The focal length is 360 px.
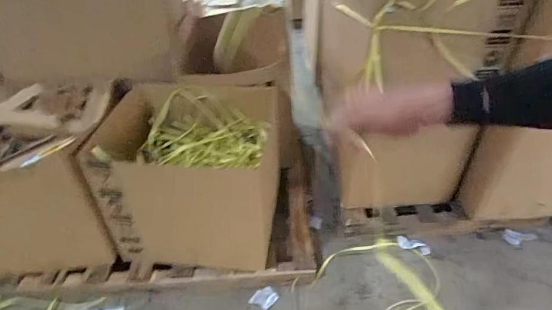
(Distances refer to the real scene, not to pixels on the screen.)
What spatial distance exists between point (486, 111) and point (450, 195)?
148.7 centimetres

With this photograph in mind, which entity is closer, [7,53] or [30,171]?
[30,171]

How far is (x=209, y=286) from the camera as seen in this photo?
1484 millimetres

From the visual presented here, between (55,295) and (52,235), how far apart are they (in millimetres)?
270

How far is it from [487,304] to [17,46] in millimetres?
2392

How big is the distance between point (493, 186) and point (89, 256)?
1872mm

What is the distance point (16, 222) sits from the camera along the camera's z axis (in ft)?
4.346

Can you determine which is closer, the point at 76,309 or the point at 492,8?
the point at 492,8

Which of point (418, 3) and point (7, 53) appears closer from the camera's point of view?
point (418, 3)

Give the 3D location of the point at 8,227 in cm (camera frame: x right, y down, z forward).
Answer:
(-99.5, 27.0, 132.4)

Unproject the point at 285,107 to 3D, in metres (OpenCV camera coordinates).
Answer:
(0.048, -0.229, 1.718)

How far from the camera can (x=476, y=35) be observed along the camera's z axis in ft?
4.058

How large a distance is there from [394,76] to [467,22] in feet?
0.971

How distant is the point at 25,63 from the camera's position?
5.837ft

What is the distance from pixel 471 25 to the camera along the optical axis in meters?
1.214

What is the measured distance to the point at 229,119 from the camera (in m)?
1.639

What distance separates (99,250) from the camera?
1.464 m

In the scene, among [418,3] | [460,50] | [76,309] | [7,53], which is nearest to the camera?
[418,3]

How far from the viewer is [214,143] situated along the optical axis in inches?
58.98

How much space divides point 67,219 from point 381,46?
1.338m

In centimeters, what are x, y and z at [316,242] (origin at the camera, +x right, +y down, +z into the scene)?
(18.8, 40.5, 163.6)

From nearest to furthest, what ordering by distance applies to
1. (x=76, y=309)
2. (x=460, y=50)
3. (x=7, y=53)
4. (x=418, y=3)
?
1. (x=418, y=3)
2. (x=460, y=50)
3. (x=76, y=309)
4. (x=7, y=53)

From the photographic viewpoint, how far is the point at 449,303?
1442mm
